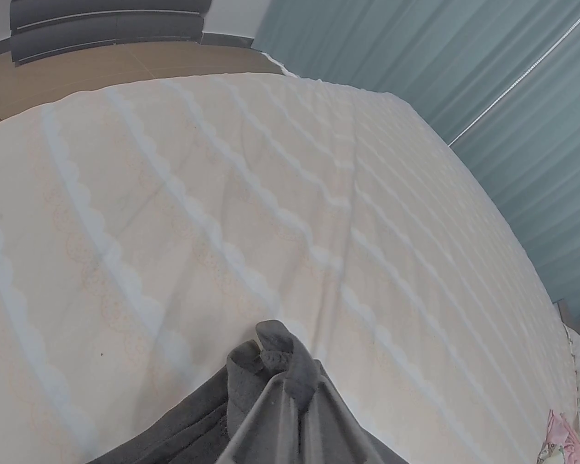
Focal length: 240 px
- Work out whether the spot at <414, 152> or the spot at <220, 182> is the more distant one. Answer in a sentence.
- Comparing how far the spot at <414, 152> and the spot at <220, 182> are from the camera, the farther is the spot at <414, 152>.
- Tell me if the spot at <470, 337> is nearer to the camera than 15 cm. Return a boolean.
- false
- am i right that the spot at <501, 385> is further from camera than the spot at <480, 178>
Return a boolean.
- false
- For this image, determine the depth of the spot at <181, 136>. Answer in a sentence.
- The z-distance from the camera to the spot at <181, 136> is 24.0 cm.
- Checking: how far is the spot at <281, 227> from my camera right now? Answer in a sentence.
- The scene depth at the spot at <281, 227> is 23.3 cm.
